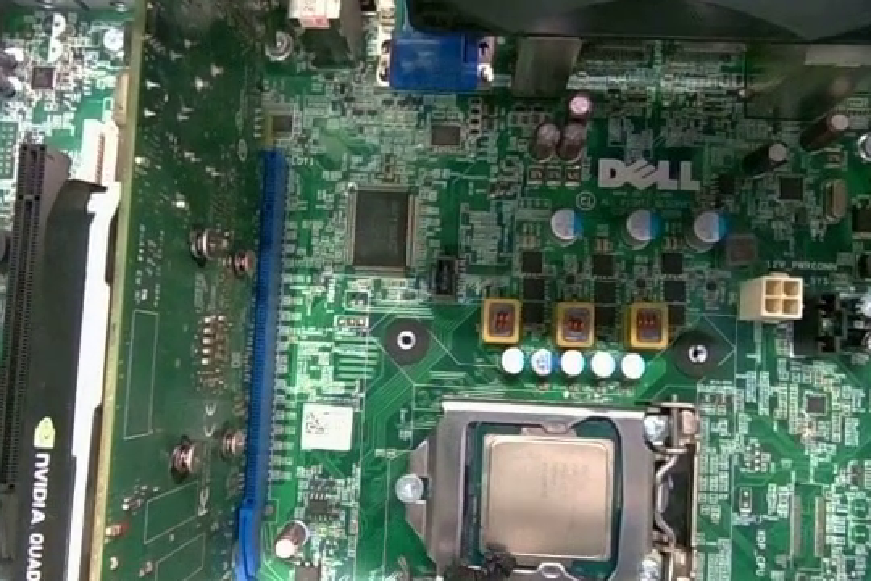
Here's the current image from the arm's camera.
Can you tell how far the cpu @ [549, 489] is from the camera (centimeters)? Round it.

16cm or so.

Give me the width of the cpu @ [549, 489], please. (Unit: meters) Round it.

Around 0.03m, I'd say.

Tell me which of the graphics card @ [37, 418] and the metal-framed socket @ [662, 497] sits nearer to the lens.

The graphics card is nearer the lens.

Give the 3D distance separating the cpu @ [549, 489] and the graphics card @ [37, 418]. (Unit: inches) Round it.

Just about 4in.

